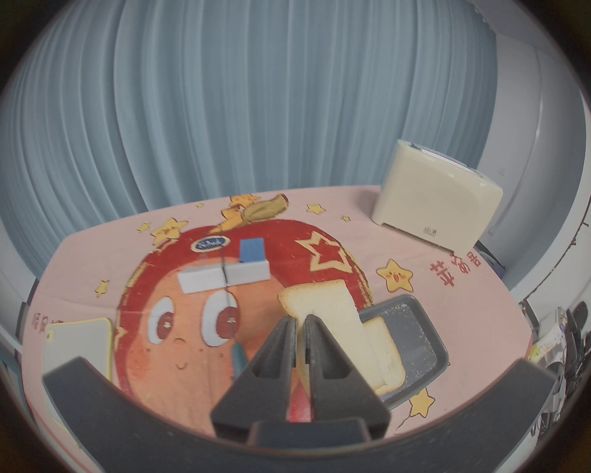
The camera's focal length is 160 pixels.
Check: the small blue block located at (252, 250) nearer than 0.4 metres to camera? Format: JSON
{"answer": true}
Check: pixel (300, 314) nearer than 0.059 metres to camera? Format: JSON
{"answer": false}
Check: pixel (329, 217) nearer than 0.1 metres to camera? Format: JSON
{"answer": false}
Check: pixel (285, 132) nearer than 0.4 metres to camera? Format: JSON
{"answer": false}
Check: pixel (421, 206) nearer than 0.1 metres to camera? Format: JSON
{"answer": false}
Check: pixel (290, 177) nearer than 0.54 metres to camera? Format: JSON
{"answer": false}
